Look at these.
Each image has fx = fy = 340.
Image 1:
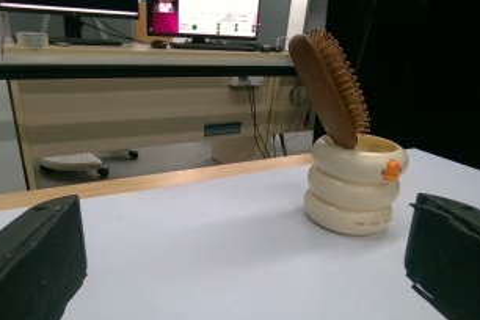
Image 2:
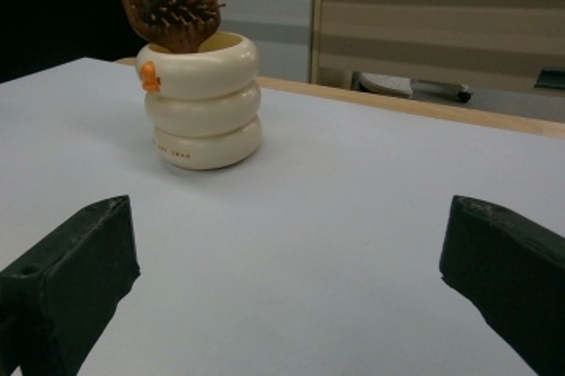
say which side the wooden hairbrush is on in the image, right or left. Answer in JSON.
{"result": "left"}
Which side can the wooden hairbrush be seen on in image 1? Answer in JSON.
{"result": "right"}
